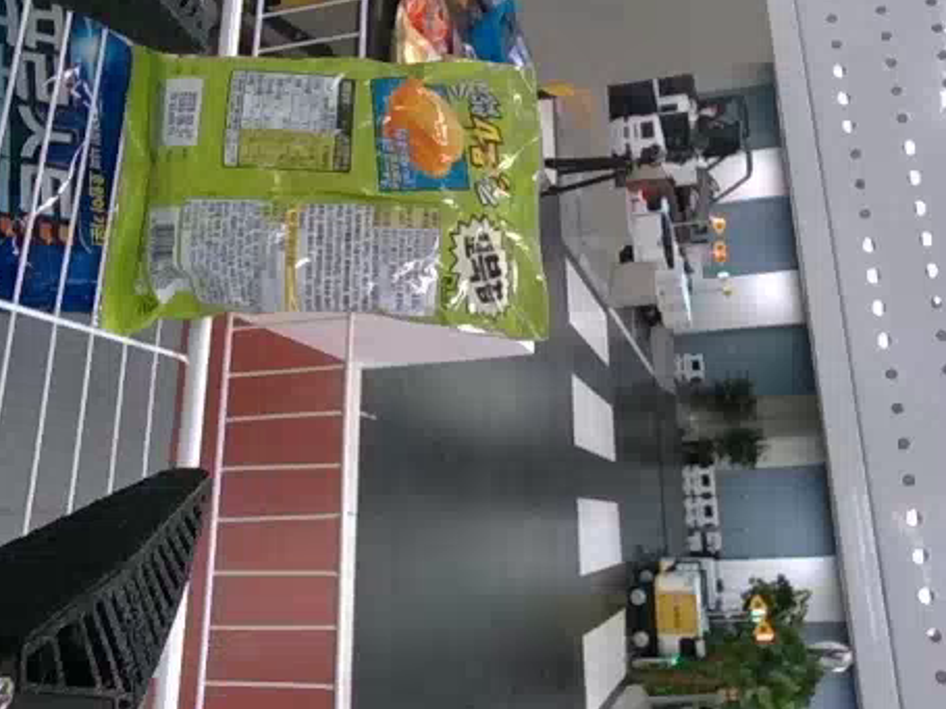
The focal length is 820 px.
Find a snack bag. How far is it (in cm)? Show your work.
Position in the image: (325, 184)
Edge pixels: (121, 192), (537, 198)
Apparent size = sqrt((537 - 121)^2 + (198 - 192)^2) = 416 px
Actual size ≈ 22.2 cm
Depth = focal length * actual size / apparent size = 820 * 22.2 / 416 = 43.8 cm
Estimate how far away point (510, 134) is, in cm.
47.2
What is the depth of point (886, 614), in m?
0.355
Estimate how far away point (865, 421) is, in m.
0.379
